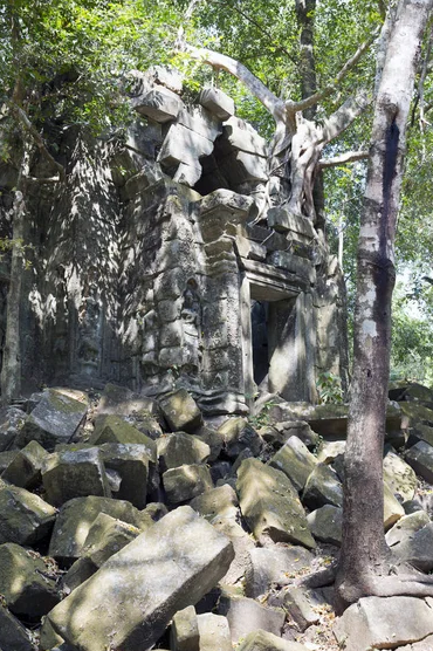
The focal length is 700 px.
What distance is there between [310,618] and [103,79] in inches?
289

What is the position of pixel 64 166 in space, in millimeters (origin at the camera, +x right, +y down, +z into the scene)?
(-2249, -2352, 10329)

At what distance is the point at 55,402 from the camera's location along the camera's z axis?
6.54 metres

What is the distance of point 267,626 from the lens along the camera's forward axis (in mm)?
4361

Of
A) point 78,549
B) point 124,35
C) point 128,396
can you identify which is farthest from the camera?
point 124,35

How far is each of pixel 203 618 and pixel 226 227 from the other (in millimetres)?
6420

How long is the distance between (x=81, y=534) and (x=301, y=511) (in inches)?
73.7

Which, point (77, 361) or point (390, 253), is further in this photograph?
point (77, 361)

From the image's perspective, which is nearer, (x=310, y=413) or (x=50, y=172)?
(x=310, y=413)

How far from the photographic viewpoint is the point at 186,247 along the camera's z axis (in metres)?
9.39

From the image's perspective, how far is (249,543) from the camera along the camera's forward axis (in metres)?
5.28

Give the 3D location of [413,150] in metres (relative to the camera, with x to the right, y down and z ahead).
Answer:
(3.76, -3.33, 13.30)

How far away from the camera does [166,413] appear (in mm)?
7314

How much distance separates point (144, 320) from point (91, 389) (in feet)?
3.82

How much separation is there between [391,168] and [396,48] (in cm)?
100

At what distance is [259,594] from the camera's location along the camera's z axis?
4.80 metres

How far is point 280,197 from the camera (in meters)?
12.0

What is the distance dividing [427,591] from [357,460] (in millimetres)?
953

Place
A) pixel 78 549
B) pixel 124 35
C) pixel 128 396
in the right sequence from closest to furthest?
1. pixel 78 549
2. pixel 128 396
3. pixel 124 35

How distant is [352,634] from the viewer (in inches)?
172

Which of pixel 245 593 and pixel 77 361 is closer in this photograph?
pixel 245 593

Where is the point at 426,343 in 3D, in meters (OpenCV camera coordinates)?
(7.53, 0.65, 24.97)

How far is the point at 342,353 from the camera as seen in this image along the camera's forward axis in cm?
1202
